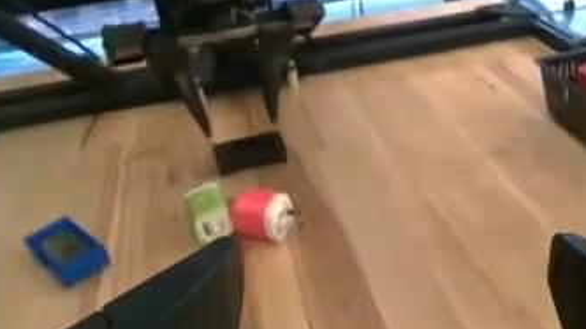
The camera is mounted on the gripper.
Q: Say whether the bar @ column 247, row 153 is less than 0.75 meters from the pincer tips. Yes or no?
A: Yes.
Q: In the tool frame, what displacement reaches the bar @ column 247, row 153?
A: 0.105 meters left; 0.117 meters down; 0.374 meters forward.
